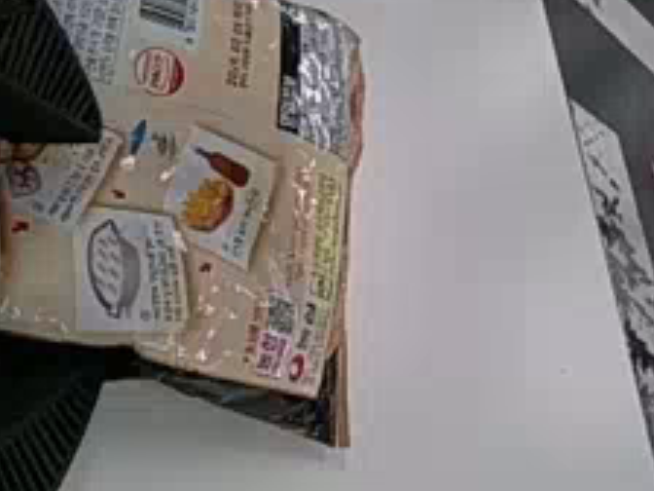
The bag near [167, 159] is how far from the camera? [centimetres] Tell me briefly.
From the viewpoint of this photo, the bag near [167, 159] is 18.4 cm away.
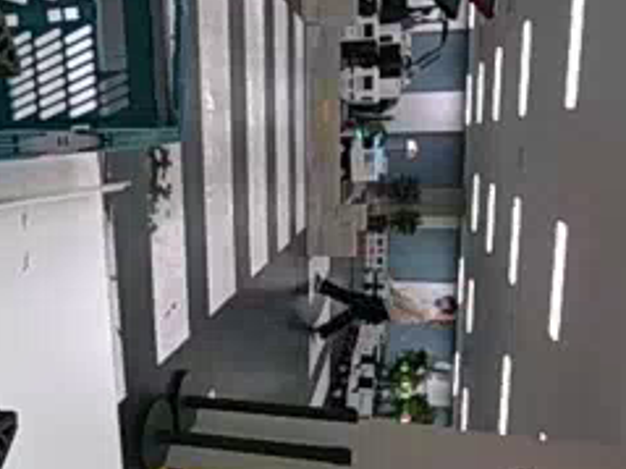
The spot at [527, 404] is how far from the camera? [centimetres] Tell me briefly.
From the viewpoint of this photo, the spot at [527, 404] is 730.0 cm away.
